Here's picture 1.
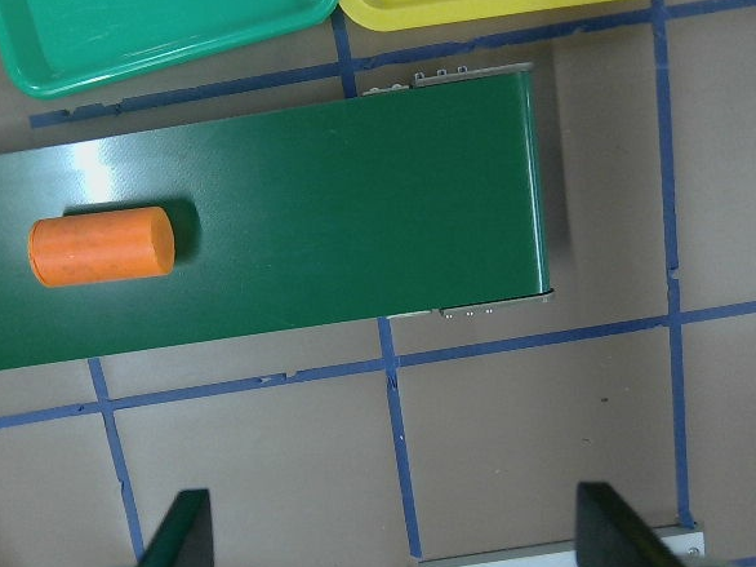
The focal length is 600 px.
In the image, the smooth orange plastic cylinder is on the left.
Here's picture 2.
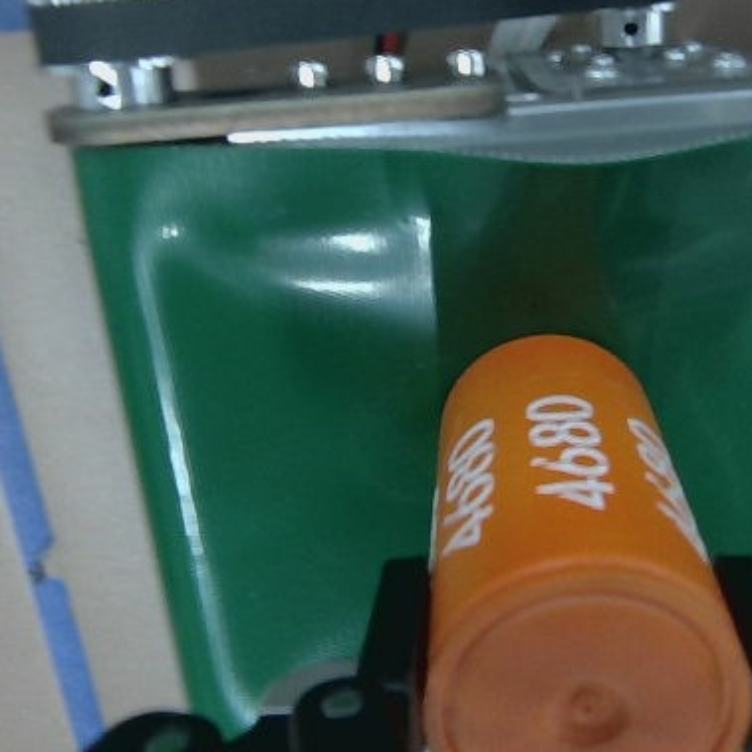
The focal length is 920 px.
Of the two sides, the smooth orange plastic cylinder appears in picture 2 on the right.
